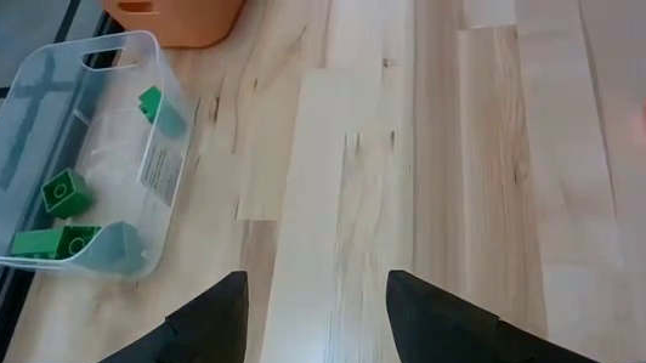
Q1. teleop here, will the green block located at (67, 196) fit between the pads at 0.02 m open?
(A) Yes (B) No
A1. (B) No

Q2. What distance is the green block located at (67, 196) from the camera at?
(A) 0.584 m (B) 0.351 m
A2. (B) 0.351 m

